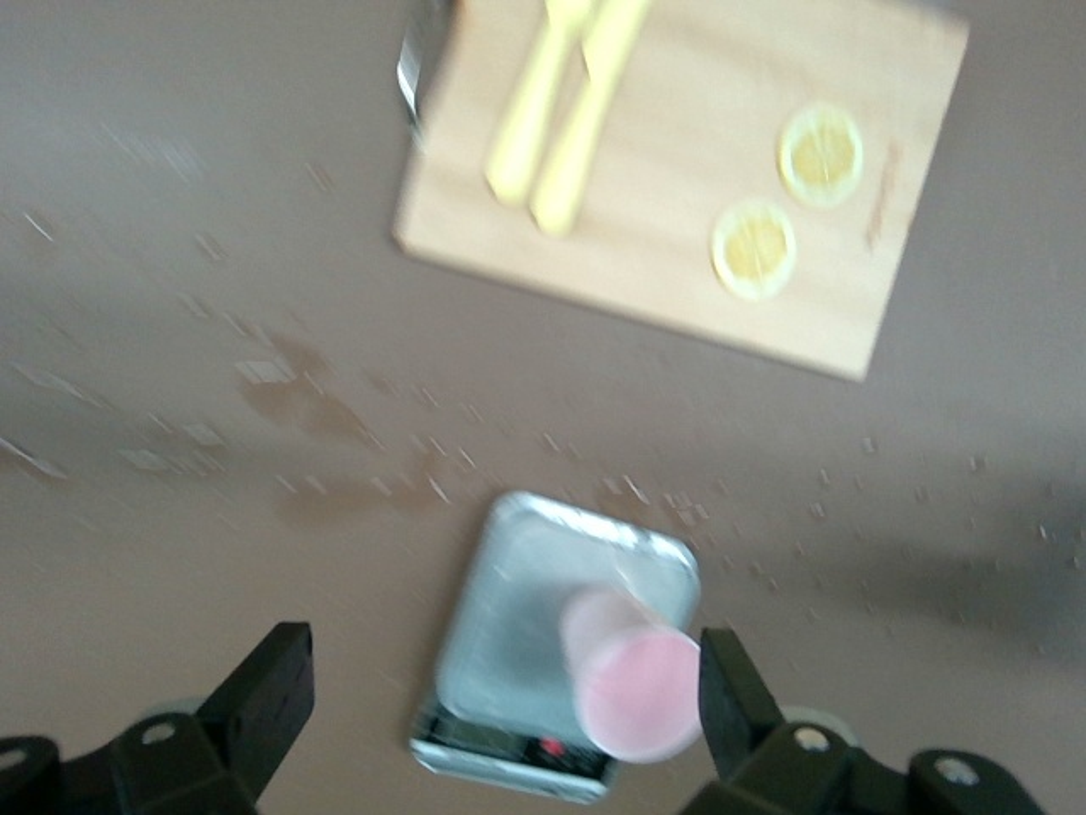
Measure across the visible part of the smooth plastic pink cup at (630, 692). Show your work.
Actual size ≈ 9.2 cm
Edge pixels: (628, 595), (632, 762)
Size in pixels = √((632 - 628)² + (762 - 595)²) = 167 px
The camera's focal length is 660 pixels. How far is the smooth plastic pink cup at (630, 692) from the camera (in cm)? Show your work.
Depth = focal length × actual size / size in pixels = 660 × 9.2 / 167 = 36.4 cm
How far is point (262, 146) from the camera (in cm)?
39.0
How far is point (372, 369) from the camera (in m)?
0.421
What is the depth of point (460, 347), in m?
0.428
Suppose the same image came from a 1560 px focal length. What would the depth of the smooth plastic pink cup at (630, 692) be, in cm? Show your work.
Depth = focal length × actual size / size in pixels = 1560 × 9.2 / 167 = 85.9 cm
